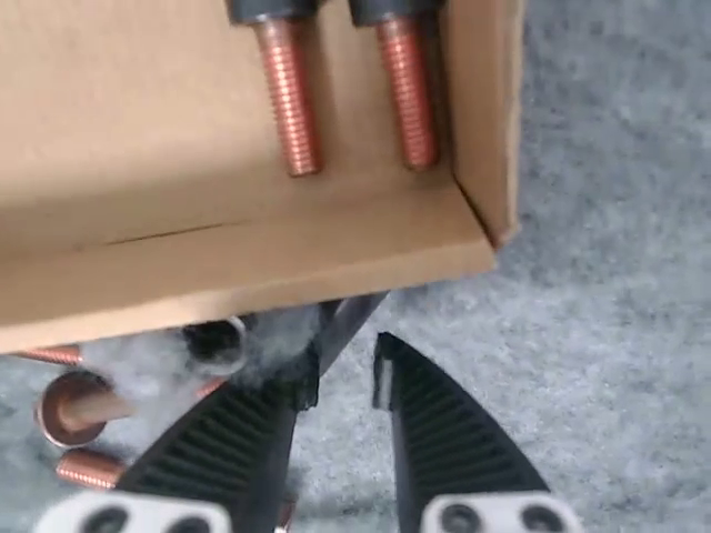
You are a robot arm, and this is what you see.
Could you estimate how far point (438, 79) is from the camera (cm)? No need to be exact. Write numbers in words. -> eleven centimetres
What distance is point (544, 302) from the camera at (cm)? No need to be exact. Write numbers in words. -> thirteen centimetres
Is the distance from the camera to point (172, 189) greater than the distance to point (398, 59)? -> yes
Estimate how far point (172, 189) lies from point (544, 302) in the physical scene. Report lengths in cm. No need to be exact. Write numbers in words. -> ten centimetres
